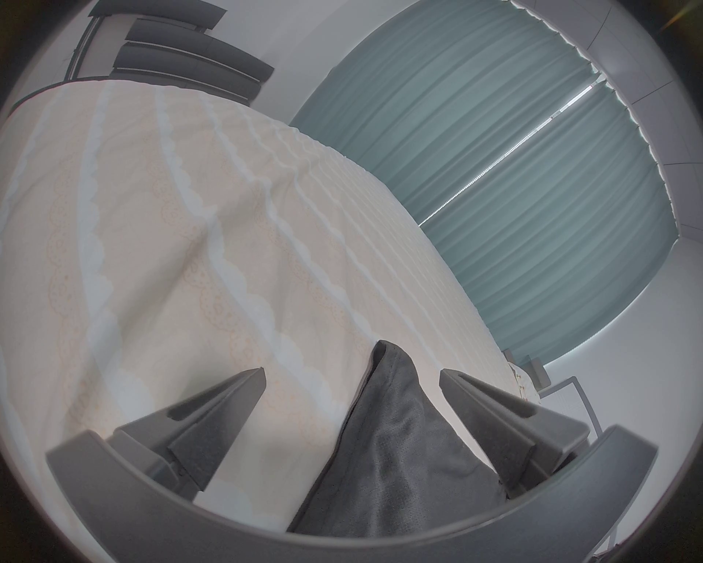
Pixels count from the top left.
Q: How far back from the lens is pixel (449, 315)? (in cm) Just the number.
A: 42.9
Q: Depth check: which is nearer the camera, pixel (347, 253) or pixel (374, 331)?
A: pixel (374, 331)
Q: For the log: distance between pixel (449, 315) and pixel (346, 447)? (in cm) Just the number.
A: 41.9
